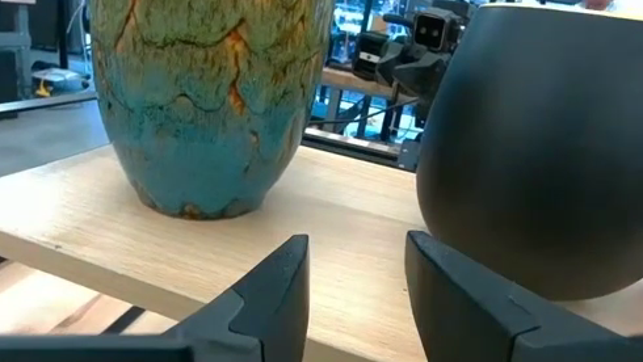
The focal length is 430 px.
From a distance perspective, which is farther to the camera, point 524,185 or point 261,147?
point 261,147

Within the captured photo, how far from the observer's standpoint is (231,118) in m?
0.161

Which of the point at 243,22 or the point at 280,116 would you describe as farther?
the point at 280,116

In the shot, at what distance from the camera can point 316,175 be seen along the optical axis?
27.9 centimetres

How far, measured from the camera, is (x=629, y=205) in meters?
0.145

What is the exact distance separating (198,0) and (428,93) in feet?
1.467

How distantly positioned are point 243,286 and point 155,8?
11.1 cm

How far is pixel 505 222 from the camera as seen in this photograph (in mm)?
159

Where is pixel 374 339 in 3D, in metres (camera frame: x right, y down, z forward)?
(0.018, 0.052, 0.141)

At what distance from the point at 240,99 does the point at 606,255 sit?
0.477 ft

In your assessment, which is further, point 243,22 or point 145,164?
point 145,164

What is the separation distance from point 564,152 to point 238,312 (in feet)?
0.418

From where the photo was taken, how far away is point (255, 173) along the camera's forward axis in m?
0.184

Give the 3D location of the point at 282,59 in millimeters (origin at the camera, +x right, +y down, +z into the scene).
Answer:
(-15, -46, 162)

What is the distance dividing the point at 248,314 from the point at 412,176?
10.39 inches

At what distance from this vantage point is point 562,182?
5.76 inches

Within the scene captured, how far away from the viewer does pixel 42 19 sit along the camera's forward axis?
10.791ft

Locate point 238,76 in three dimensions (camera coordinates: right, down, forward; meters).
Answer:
(-0.030, -0.038, 0.155)

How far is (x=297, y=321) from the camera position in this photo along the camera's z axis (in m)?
0.083

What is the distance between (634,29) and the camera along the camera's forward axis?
0.428 ft

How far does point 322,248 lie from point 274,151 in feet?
0.157
